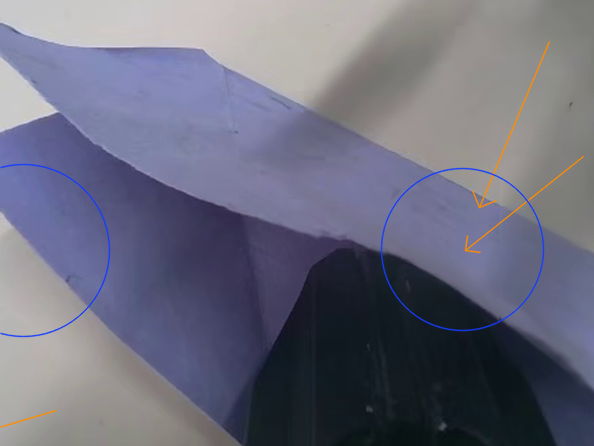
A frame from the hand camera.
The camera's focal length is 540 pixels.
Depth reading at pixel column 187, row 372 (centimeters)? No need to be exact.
9
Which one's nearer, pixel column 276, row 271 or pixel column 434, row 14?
pixel column 276, row 271
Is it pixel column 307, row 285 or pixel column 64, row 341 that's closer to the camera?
pixel column 307, row 285
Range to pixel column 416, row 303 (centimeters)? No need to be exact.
7
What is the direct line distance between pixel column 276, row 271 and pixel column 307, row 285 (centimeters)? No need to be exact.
2
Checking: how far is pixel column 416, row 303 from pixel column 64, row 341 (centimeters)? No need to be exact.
6
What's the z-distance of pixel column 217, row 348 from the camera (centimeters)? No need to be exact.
9
